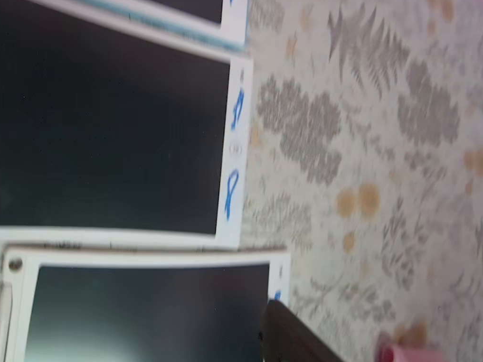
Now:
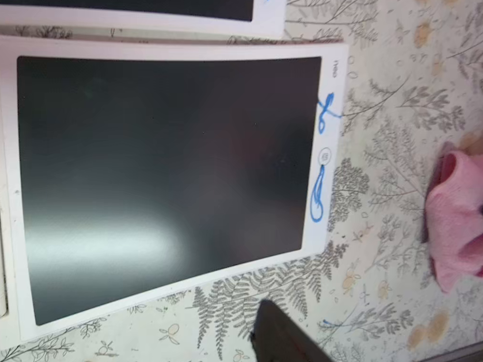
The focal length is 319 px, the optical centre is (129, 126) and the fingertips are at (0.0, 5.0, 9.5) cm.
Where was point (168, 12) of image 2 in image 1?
[153, 229]
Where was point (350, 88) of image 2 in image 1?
[294, 286]
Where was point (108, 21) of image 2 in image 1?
[108, 236]
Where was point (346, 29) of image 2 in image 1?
[288, 238]
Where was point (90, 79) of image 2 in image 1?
[91, 282]
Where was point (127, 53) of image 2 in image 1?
[120, 260]
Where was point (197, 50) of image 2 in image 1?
[174, 258]
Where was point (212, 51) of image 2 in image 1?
[185, 258]
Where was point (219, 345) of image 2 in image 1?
out of view
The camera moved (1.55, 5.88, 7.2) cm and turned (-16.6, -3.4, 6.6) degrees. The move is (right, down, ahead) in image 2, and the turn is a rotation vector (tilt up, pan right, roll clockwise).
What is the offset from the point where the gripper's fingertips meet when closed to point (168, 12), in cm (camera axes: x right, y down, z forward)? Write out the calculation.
In image 1: (153, 229)
Lens distortion: small, but non-square pixels can throw off triangulation
Depth by eye ~ 18.0 cm
Right of the camera ~ 2.2 cm
Down from the camera ~ -6.1 cm
Offset = (right, down, depth) - fingertips = (2.2, -6.1, 18.0) - (0.0, 5.0, 9.5) = (2.2, -11.1, 8.5) cm
Between the fingers? no
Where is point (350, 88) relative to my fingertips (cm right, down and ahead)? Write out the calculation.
In image 1: (294, 286)
Lens distortion: small, but non-square pixels can throw off triangulation
Depth by eye ~ 24.5 cm
Right of the camera = (x - centre x) * depth / focal length = (350 - 129) * 24.5 / 319 = 17.0 cm
Down from the camera = (y - centre y) * depth / focal length = (88 - 126) * 24.5 / 319 = -2.9 cm
Offset = (right, down, depth) - fingertips = (17.0, -2.9, 24.5) - (0.0, 5.0, 9.5) = (17.0, -7.9, 15.0) cm
Between the fingers? no
